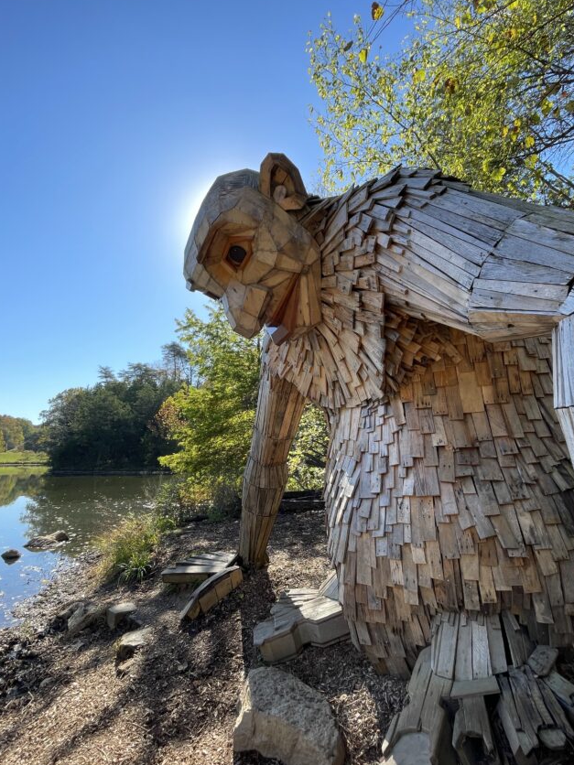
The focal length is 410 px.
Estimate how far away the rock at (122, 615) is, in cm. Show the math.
Edges: (106, 621), (136, 605)
Actual size ≈ 34.0 cm
Apparent size = √((136 - 106)² + (621 - 605)²) = 34 px
Distance = focal length · actual size / apparent size = 410 · 34.0 / 34 = 410.0 cm
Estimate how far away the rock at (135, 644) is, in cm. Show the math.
Edges: (115, 657), (151, 628)
Actual size ≈ 35.4 cm
Apparent size = √((151 - 115)² + (657 - 628)²) = 46 px
Distance = focal length · actual size / apparent size = 410 · 35.4 / 46 = 315.5 cm
